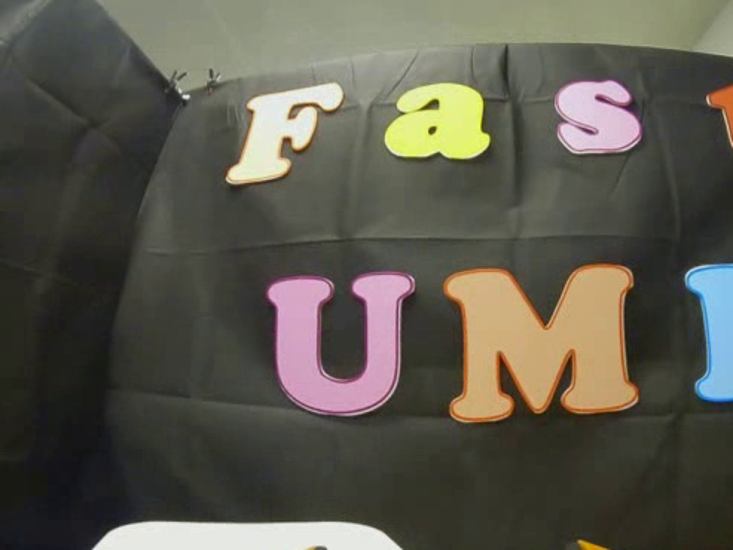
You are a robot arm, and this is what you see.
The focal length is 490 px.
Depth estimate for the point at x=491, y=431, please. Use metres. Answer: 0.713 m
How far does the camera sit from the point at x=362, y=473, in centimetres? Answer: 75.4 cm
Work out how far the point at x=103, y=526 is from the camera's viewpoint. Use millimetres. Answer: 765 mm
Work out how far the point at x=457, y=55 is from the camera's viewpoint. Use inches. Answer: 38.9 in
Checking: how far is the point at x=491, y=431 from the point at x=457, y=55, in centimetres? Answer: 93.0 cm
